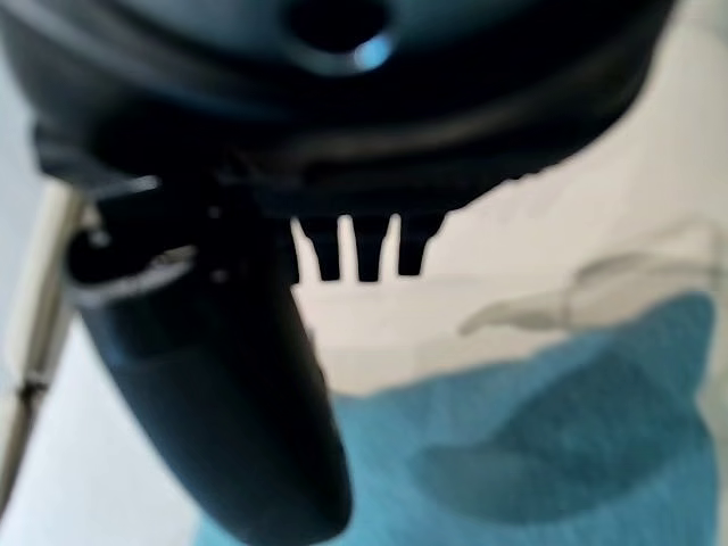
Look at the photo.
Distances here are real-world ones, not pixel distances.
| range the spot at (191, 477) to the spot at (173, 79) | 7 centimetres. |
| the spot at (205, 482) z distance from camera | 7 centimetres. |
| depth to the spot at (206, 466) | 7 centimetres. |
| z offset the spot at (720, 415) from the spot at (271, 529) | 8 centimetres. |
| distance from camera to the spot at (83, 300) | 6 centimetres. |
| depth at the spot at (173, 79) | 5 centimetres. |
